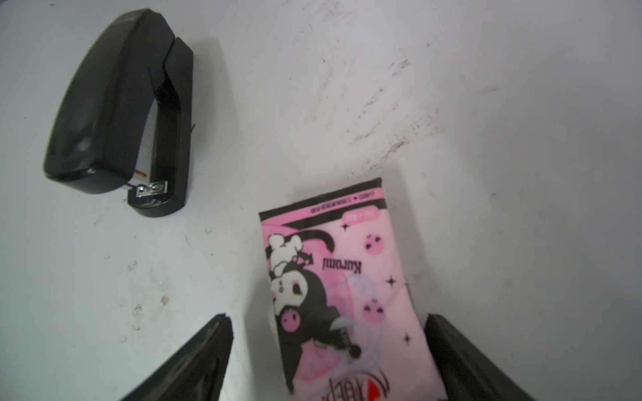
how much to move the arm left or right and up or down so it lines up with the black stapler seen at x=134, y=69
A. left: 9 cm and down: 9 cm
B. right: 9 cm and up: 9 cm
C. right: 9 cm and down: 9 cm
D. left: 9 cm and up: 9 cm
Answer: D. left: 9 cm and up: 9 cm
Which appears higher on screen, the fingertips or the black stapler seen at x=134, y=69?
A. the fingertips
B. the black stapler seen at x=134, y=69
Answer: B. the black stapler seen at x=134, y=69
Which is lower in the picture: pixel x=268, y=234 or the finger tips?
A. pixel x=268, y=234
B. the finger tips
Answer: B. the finger tips
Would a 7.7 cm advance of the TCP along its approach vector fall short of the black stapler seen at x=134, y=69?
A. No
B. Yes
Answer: A. No
